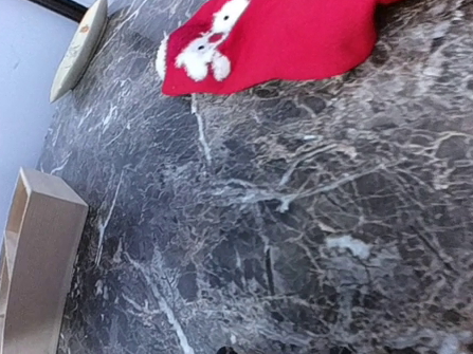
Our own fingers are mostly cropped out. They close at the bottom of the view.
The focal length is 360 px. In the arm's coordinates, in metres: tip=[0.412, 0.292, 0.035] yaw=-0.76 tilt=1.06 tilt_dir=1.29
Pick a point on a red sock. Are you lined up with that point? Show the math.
Red sock: at (296, 22)
Where the gripper would land if lowered straight down: (343, 342)
Error right in the image ~ -0.003 m
Error up in the image ~ 0.110 m
Image right, in the arm's axes = (cos(yaw), sin(yaw)) = (cos(-0.76), sin(-0.76)) = (0.725, -0.689)
Image up, in the arm's axes = (-sin(yaw), cos(yaw)) = (0.689, 0.725)
Move = error right * image right + error up * image up = -0.003 * (0.725, -0.689) + 0.110 * (0.689, 0.725) = (0.074, 0.082) m
New position = tip + move = (0.412, 0.292) + (0.074, 0.082) = (0.486, 0.374) m
Distance to move = sqrt(0.074**2 + 0.082**2) = 0.110 m
Lined up (within 0.02 m)? 0.110 >= 0.02, so no
